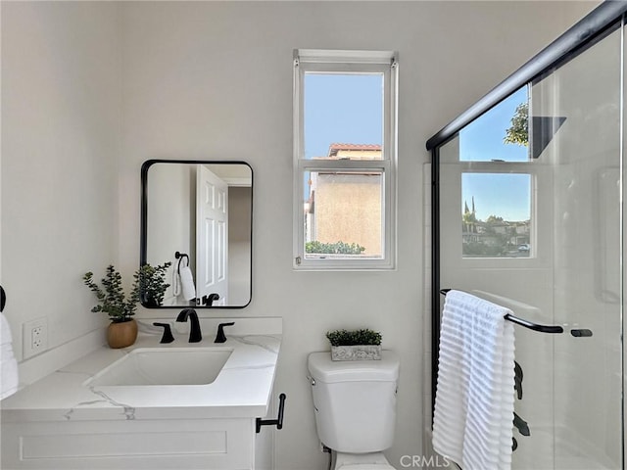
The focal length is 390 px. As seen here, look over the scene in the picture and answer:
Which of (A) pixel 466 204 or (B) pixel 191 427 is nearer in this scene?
(B) pixel 191 427

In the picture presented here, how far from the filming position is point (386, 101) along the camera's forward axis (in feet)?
6.15

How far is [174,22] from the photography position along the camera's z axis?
1761 millimetres

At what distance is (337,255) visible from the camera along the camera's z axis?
184 cm

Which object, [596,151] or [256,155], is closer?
[596,151]

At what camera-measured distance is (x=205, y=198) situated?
1752 millimetres

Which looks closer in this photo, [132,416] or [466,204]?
[132,416]

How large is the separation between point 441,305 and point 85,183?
5.04 feet

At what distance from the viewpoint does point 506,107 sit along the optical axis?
1.25 metres

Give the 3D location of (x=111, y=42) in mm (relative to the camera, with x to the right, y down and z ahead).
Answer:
(-867, -825, 1671)

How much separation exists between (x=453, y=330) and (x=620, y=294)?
0.52 metres

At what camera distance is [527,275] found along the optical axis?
1.27 metres

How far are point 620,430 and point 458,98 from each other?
1407mm

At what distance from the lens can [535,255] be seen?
4.11 ft

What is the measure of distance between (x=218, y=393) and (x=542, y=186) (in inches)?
45.2

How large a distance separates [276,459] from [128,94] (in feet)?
5.86

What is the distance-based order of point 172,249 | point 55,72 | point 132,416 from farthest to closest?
1. point 172,249
2. point 55,72
3. point 132,416

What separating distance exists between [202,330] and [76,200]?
0.74 m

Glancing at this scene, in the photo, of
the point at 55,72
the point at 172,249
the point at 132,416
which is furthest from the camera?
the point at 172,249

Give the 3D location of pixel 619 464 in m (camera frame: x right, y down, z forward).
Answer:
(0.94, 0.71, 1.20)

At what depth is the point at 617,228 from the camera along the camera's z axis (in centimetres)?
107

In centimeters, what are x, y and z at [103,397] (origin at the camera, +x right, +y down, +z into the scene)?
(-57, 44, 107)

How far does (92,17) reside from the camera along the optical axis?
1.53m
